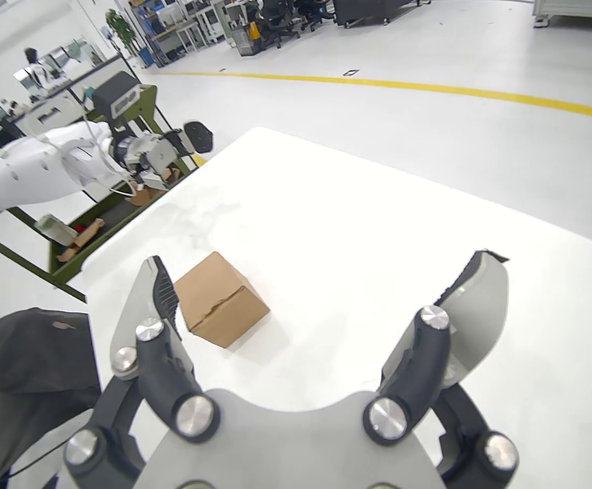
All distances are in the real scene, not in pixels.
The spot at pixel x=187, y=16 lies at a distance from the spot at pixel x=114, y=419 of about 4.340 m.
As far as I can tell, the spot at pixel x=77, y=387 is 0.587 m from the camera.
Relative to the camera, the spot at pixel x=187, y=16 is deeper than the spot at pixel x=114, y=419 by 2.940 m.
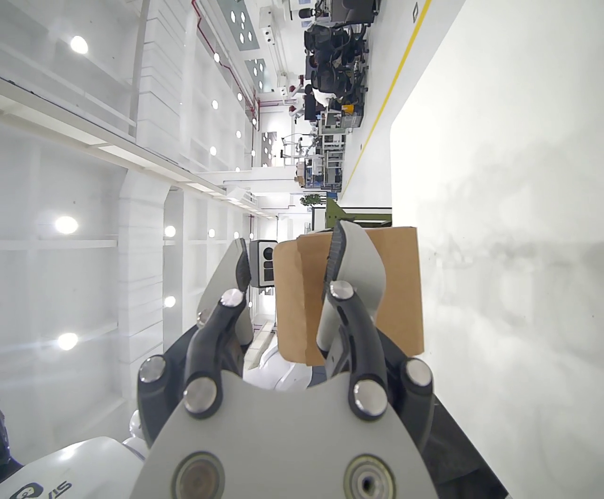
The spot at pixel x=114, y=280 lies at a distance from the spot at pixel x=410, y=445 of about 4.686 m.
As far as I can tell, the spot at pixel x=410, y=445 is 0.047 m from the camera.
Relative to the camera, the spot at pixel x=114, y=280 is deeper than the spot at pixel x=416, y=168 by 3.133 m.
